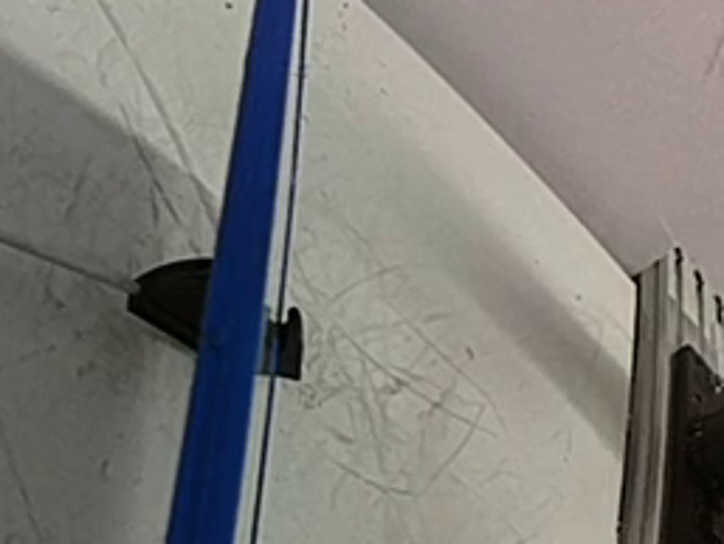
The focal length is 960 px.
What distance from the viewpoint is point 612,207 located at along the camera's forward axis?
0.707 meters

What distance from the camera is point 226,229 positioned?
101 millimetres

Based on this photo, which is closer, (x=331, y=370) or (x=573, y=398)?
(x=331, y=370)

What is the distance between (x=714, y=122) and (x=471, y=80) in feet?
0.579

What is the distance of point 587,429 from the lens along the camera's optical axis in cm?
54.0

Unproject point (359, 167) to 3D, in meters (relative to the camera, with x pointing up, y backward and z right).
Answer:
(0.056, -0.514, -0.001)

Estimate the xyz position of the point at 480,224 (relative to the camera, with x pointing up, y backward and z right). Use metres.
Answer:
(0.029, -0.576, 0.071)

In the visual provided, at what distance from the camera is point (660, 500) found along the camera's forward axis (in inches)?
20.50

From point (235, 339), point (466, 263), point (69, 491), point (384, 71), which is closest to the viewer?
point (235, 339)

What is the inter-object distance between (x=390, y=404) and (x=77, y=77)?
0.654ft

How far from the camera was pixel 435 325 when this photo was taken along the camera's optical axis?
0.485 m

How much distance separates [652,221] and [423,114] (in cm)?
21.4

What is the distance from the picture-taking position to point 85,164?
0.375 m

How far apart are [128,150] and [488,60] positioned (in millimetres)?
349

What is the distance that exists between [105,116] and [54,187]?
0.056m

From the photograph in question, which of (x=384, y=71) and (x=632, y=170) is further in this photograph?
(x=632, y=170)

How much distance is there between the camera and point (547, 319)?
57.2 cm

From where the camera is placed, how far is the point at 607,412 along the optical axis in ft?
1.851

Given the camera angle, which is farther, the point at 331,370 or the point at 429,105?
the point at 429,105

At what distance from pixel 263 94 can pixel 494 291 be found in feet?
1.434

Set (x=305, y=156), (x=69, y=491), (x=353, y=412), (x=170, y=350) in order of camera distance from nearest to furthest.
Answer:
(x=69, y=491) → (x=170, y=350) → (x=353, y=412) → (x=305, y=156)

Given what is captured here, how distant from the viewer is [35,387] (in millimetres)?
300

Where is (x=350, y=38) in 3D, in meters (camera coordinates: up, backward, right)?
(0.147, -0.596, -0.004)
